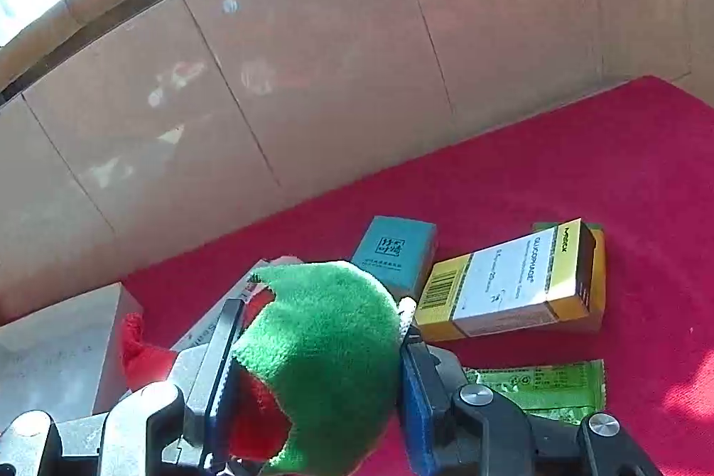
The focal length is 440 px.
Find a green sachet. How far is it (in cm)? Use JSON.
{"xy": [541, 385], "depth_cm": 20.5}
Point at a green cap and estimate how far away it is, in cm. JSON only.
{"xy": [320, 364], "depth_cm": 8.9}
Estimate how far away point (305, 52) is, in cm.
38.5
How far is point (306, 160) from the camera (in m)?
0.443
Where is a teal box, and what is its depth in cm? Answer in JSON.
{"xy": [395, 246], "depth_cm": 31.1}
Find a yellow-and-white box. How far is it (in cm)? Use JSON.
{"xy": [519, 289], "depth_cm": 21.5}
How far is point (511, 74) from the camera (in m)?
0.412
